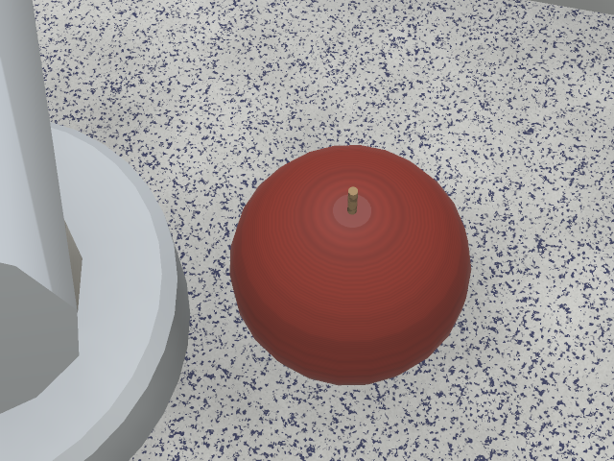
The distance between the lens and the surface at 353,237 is 22.7cm.
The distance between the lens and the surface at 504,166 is 31.2cm.
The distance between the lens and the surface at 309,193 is 23.5cm.
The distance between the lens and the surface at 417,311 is 23.0cm.
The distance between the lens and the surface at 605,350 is 27.9cm.
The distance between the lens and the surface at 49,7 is 35.3cm.
